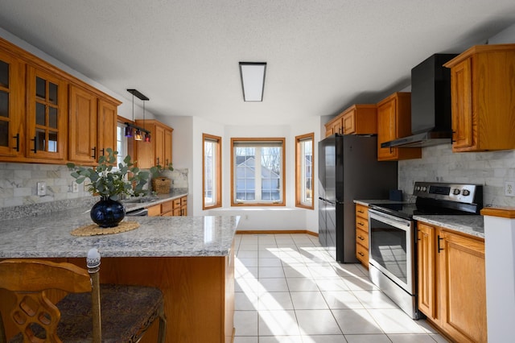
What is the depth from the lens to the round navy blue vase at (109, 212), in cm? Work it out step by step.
Edges: (89, 212), (125, 212)
Actual size across the view ~ 21.4 cm
Size in the image = 125 - 89 = 36 px
Focal length ~ 250 px
Distance from the camera = focal length * actual size / size in the image = 250 * 21.4 / 36 = 148.6 cm
